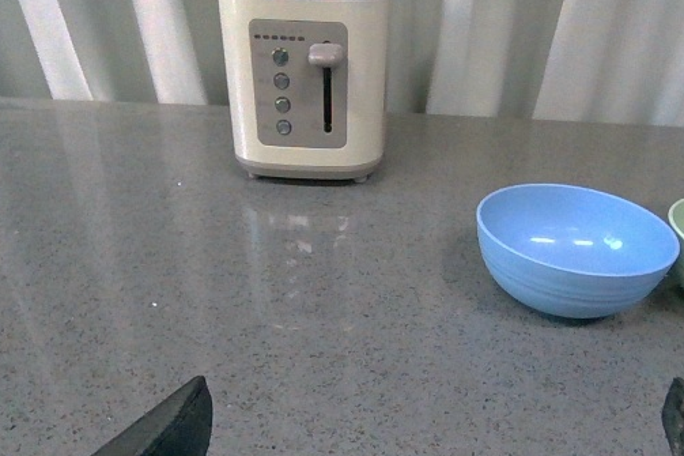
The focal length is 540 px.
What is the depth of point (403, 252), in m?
0.447
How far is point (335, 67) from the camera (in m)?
0.479
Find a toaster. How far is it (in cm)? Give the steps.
Position in the image: (305, 29)
Opposite edges: (226, 68), (385, 74)
Size in pixels = sqrt((385 - 226)^2 + (74 - 68)^2) = 159 px
Real size: about 14.6 cm
Distance = focal length * real size / size in pixels = 540 * 14.6 / 159 = 49.6 cm
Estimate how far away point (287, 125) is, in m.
0.510
